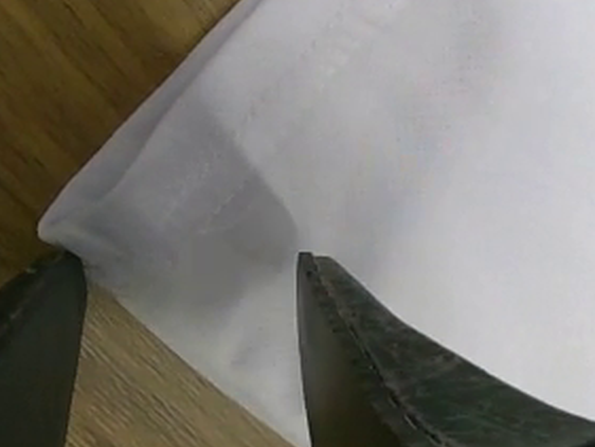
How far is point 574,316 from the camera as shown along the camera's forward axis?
0.586ft

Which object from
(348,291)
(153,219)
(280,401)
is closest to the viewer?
(348,291)

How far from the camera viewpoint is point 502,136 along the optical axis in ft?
0.506

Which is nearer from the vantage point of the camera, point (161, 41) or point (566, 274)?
point (161, 41)

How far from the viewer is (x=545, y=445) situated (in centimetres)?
7.0

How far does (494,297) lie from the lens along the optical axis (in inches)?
6.74

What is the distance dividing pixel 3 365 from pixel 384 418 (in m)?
0.047

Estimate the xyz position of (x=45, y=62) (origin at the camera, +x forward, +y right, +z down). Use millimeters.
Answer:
(131, -41, -26)

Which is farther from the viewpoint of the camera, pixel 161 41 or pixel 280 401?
pixel 280 401

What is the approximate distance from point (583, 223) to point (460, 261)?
0.026 m

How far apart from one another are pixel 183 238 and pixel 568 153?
7.3 centimetres

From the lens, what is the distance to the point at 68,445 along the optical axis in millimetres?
167

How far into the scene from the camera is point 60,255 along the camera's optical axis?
0.142 meters

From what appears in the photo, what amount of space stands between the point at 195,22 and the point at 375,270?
0.194 feet

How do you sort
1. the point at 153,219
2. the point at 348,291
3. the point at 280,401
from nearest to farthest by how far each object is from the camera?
the point at 348,291
the point at 153,219
the point at 280,401

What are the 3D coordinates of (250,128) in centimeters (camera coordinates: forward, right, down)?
(14.3, -0.8, -1.7)

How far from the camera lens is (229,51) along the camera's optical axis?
0.136m

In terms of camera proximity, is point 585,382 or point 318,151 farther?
point 585,382

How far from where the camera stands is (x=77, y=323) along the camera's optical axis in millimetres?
149

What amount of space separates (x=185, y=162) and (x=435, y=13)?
0.162 feet

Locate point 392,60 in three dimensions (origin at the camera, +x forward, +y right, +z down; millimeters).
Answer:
(143, 16, -28)

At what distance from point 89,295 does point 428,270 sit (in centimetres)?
6.5

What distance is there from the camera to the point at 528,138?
0.156 meters
